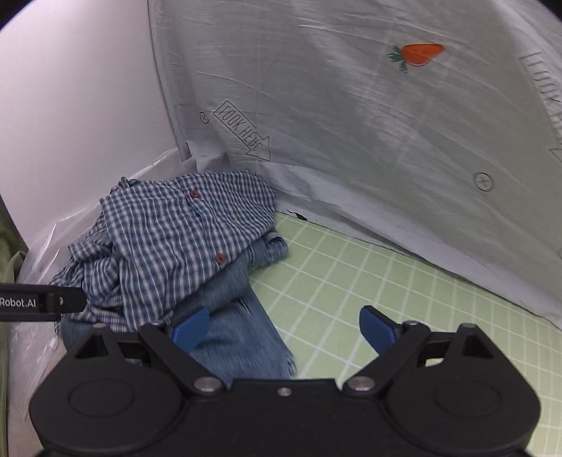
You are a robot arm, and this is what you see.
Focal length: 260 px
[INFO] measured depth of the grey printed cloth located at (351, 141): 34.8 centimetres.
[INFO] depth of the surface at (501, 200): 25.7 centimetres.
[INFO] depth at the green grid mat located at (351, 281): 35.1 centimetres.
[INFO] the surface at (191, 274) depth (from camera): 26.1 centimetres.
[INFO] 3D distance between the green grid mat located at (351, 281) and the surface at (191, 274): 21.1 centimetres.
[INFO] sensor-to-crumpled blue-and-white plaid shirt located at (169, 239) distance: 26.8 centimetres.
